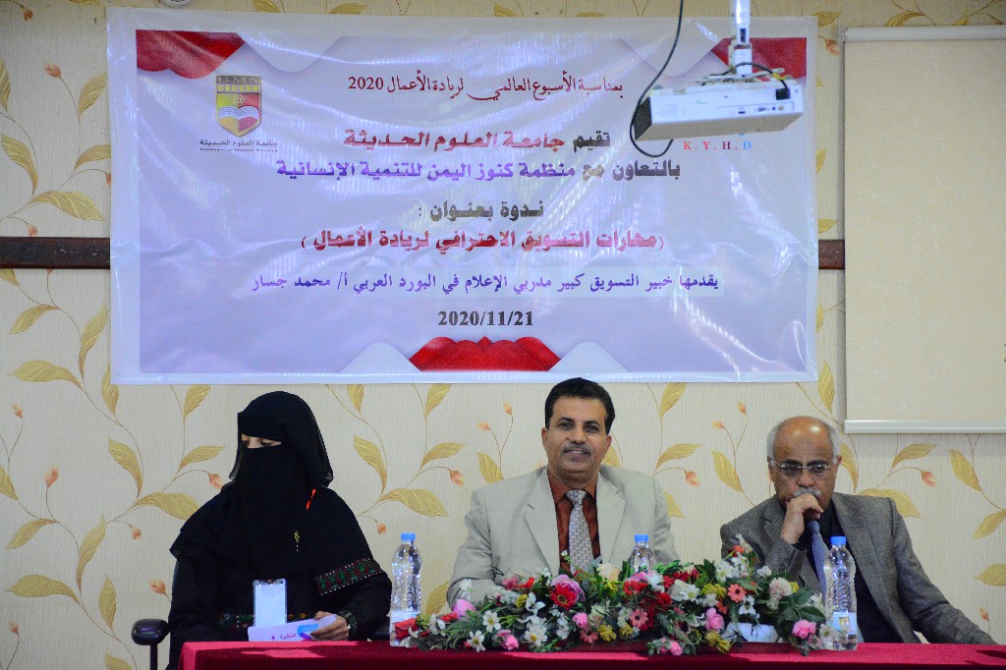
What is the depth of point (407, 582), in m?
7.366
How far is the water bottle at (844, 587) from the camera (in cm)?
727.0
